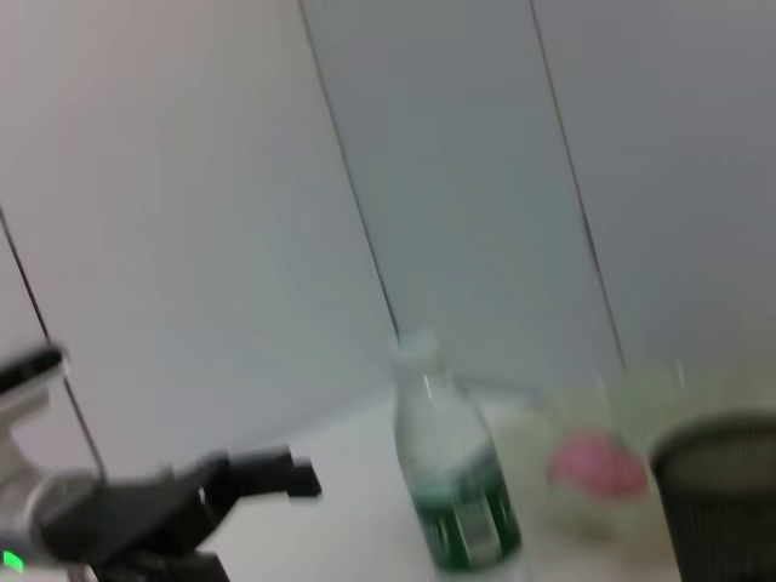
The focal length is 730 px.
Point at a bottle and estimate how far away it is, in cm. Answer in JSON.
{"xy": [455, 486], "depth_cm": 42.2}
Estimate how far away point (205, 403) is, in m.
0.877
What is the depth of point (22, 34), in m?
0.782
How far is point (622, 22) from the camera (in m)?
0.544
